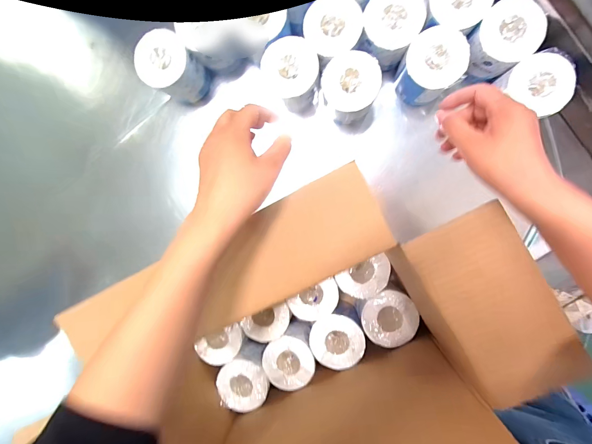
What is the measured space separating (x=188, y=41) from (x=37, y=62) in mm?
1206

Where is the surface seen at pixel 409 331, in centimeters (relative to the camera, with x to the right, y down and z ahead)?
(19.6, 18.8, 52.7)

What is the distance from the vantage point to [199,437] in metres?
0.507

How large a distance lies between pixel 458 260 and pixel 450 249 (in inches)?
0.55

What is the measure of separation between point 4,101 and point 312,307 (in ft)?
4.634

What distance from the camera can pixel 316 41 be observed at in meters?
0.524

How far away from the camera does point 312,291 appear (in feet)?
1.859

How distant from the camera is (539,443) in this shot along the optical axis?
30.8 centimetres

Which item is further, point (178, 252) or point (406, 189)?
point (406, 189)

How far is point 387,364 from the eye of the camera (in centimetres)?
52.3

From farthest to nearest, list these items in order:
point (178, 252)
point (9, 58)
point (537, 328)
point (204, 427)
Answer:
point (9, 58) → point (204, 427) → point (537, 328) → point (178, 252)

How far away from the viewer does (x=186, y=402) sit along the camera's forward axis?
1.712ft

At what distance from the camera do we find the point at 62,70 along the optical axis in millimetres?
1379

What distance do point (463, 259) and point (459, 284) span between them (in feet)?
0.085

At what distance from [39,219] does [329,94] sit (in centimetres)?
139.2

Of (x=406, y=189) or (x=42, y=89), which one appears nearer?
(x=406, y=189)

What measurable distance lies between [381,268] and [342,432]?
9.89 inches

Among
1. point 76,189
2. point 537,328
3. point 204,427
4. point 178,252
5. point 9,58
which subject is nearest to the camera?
point 178,252

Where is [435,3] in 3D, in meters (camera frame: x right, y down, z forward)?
(0.231, -0.360, 0.505)

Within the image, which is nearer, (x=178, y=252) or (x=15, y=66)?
(x=178, y=252)

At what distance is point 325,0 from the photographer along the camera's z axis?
0.524 metres

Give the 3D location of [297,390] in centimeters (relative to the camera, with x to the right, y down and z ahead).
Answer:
(0.3, 31.6, 57.3)

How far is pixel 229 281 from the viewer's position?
34.1cm
